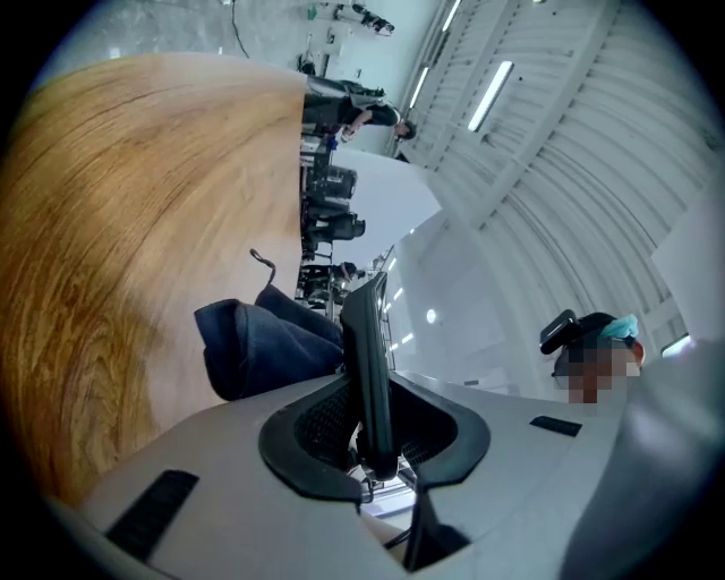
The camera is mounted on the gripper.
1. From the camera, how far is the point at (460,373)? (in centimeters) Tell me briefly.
In this image, the depth of the point at (460,373) is roughly 487.6 cm.
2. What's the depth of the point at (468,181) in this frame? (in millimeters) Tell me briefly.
In camera coordinates, the point at (468,181) has a depth of 2217 mm.
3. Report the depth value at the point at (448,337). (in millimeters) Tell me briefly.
In this image, the depth of the point at (448,337) is roughly 5744 mm.
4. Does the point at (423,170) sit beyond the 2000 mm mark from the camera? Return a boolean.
True
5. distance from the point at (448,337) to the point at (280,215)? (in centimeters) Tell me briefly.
The straight-line distance between the point at (448,337) and the point at (280,215) is 644.4 cm.
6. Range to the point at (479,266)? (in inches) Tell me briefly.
The depth of the point at (479,266) is 72.1 in.
